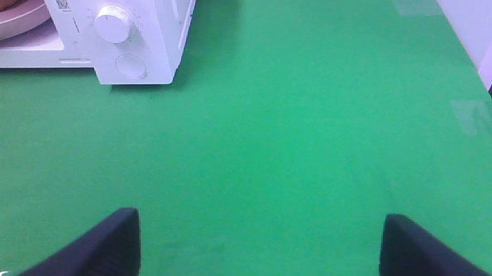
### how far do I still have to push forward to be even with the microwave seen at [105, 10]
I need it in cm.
The microwave seen at [105, 10] is 35.6 cm ahead.

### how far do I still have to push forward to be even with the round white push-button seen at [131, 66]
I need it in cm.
The round white push-button seen at [131, 66] is 39.5 cm ahead.

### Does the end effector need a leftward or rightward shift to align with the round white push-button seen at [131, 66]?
The answer is left.

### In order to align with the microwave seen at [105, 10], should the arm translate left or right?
Left, judging by the image.

